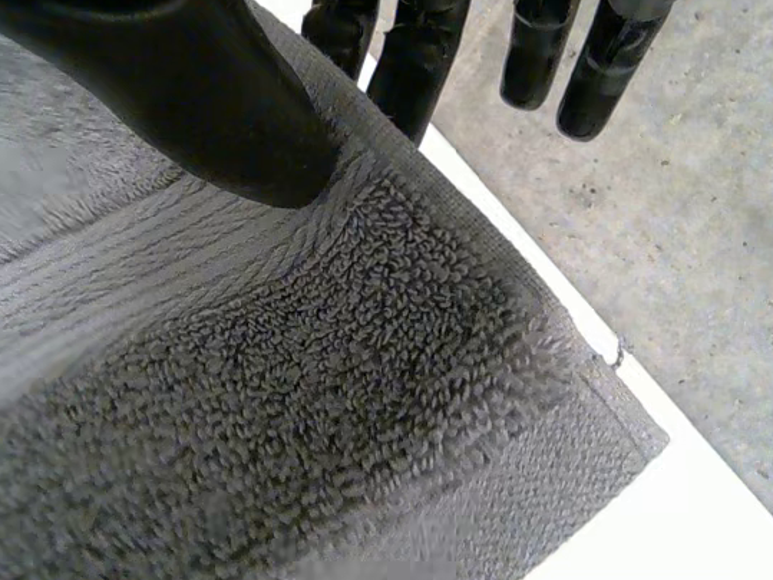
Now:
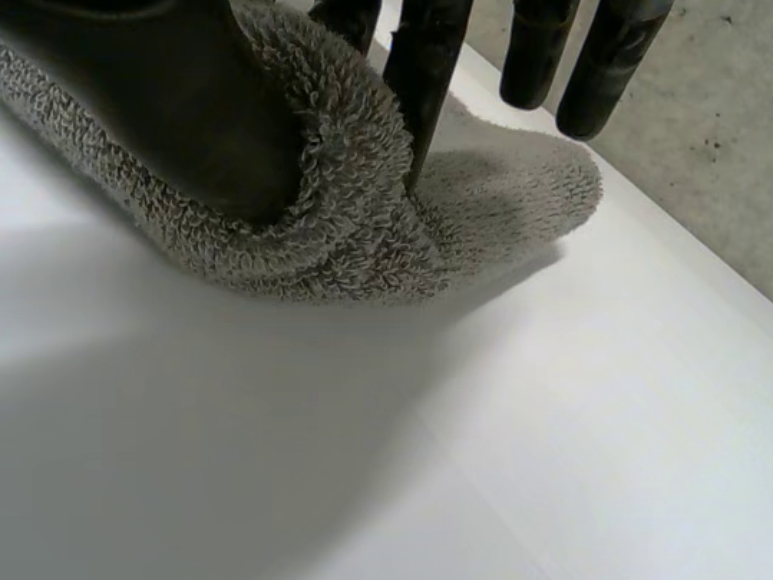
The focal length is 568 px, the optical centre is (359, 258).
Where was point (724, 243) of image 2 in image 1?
[593, 288]
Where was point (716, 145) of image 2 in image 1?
[592, 190]
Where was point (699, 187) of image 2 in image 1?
[574, 230]
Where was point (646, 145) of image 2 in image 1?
[530, 183]
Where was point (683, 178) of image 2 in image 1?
[561, 220]
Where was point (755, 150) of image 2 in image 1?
[626, 199]
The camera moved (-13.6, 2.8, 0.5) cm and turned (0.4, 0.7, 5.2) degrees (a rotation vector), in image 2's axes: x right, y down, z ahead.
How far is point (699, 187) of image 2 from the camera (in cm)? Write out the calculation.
In image 1: (574, 230)
Lens distortion: small
With the camera's turn undone = (574, 230) rotated by (-0.4, -0.7, -5.2) degrees = (563, 215)
Disparity in x = 563 - 699 = -136 px
Pixels from centre = 563 - 359 = 204 px
Depth = (focal length * move right - pixels from centre * move ahead) / disparity = (568 * (-13.6) - 204 * 0.5) / (-136) = (-7724.8 - 102) / (-136) = -7826.8 / (-136) = 57.6 cm
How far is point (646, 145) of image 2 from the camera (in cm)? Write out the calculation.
In image 1: (530, 183)
Lens distortion: small
With the camera's turn undone = (530, 183) rotated by (-0.4, -0.7, -5.2) degrees = (515, 172)
Disparity in x = 515 - 646 = -131 px
Pixels from centre = 515 - 359 = 156 px
Depth = (focal length * move right - pixels from centre * move ahead) / disparity = (568 * (-13.6) - 156 * 0.5) / (-131) = (-7724.8 - 78) / (-131) = -7802.8 / (-131) = 59.6 cm
